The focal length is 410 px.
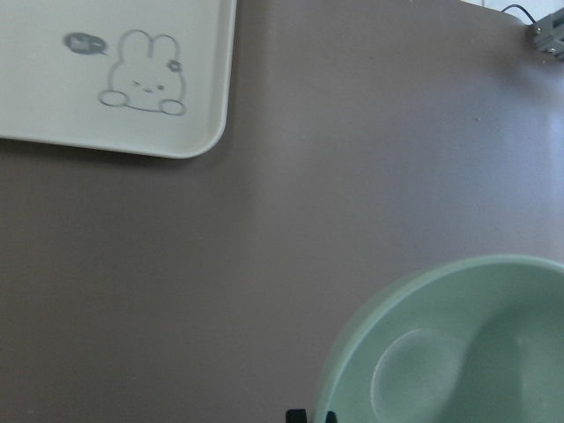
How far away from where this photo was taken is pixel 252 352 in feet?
1.020

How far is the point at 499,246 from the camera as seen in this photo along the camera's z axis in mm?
409

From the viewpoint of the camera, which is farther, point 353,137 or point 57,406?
point 353,137

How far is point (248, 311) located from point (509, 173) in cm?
30.8

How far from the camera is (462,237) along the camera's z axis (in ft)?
1.291

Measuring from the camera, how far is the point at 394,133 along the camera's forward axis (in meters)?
0.380

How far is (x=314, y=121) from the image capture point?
352mm

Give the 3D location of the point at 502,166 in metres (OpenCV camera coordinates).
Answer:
(0.228, -0.049, 0.423)

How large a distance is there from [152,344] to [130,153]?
0.448 ft

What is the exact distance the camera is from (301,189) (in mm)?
341

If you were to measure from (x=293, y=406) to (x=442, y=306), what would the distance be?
0.578ft

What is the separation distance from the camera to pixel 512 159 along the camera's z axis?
429mm

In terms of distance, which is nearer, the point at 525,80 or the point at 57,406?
the point at 57,406

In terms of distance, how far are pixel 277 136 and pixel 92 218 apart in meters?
0.154

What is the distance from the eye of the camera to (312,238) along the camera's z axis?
339 mm

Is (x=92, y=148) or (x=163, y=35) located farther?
(x=163, y=35)

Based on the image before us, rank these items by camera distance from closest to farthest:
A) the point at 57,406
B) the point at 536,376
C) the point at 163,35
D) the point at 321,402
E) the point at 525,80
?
the point at 321,402 → the point at 536,376 → the point at 57,406 → the point at 163,35 → the point at 525,80

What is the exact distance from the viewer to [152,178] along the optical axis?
300mm

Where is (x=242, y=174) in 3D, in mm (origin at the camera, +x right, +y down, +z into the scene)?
(-31, -31, 324)

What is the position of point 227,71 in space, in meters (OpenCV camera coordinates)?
(-0.043, -0.111, 0.321)

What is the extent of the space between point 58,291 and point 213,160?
14.0 centimetres

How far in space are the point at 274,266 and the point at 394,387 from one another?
0.145 m

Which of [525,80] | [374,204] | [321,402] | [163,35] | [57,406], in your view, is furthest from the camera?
[525,80]
